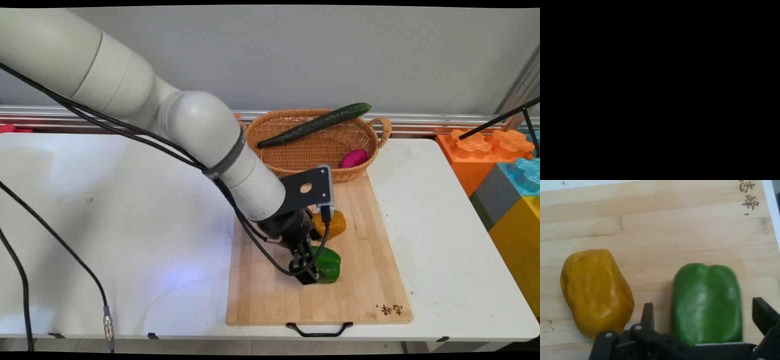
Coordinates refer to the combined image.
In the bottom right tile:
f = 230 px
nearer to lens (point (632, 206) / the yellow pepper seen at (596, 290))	yellow pepper seen at (596, 290)
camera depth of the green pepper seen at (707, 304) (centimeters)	19.3
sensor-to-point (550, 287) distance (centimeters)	25.6
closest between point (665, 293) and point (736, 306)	point (736, 306)
